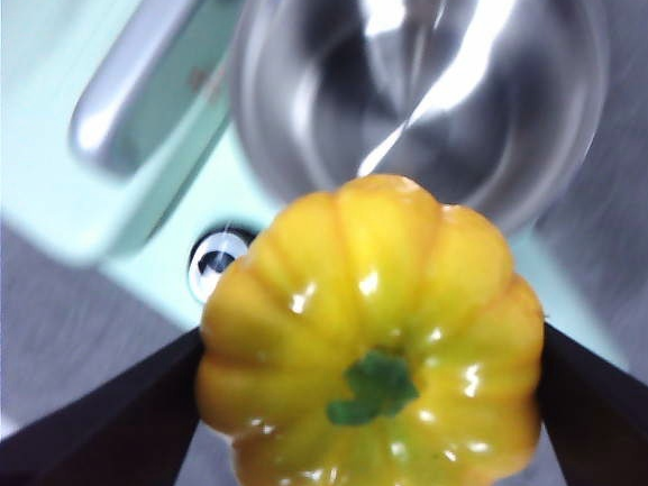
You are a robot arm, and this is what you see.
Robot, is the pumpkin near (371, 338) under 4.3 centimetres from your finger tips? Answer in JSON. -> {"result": true}
